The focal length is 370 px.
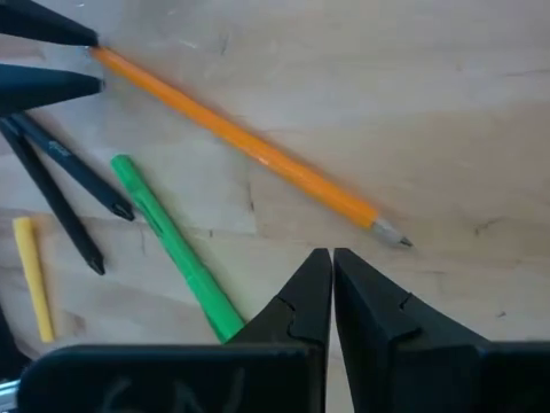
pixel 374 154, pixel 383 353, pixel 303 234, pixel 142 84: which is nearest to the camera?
pixel 383 353

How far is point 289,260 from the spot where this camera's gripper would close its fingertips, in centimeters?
4.9

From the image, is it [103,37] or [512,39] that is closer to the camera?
[512,39]

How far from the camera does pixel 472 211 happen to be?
0.105 m

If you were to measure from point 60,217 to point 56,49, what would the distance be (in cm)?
10.7

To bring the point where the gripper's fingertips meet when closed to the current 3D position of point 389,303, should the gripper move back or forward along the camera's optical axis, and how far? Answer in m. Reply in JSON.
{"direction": "back", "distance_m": 0.037}

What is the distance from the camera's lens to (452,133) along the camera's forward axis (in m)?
0.102

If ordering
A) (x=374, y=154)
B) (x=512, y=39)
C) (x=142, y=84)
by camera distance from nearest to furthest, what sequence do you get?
(x=512, y=39) < (x=374, y=154) < (x=142, y=84)

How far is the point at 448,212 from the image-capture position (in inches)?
4.30

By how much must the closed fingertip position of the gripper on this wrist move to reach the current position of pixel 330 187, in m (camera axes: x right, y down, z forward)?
(0.001, -0.025, 0.022)

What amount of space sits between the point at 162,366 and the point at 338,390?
148 mm

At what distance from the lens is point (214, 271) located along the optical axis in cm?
18.8

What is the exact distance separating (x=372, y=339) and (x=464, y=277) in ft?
0.193

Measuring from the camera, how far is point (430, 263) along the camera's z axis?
0.386ft

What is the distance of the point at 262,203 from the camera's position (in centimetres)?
15.5

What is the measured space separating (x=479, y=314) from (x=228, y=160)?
10.9 cm

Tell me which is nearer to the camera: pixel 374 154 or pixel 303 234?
pixel 374 154

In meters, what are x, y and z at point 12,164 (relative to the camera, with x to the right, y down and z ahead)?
(-0.202, -0.032, 0.303)

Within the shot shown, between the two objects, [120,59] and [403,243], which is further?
[120,59]

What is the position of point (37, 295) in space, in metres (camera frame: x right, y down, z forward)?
(-0.209, 0.078, 0.344)

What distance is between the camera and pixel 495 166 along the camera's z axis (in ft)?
0.320

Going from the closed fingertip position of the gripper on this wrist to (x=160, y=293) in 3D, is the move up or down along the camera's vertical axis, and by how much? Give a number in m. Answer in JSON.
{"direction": "down", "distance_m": 0.033}

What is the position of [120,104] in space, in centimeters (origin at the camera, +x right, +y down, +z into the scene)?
(-7.7, -5.1, 19.3)

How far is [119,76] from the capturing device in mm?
186

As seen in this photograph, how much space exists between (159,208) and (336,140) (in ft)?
0.354

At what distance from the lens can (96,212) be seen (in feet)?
0.797

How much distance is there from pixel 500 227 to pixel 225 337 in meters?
0.134
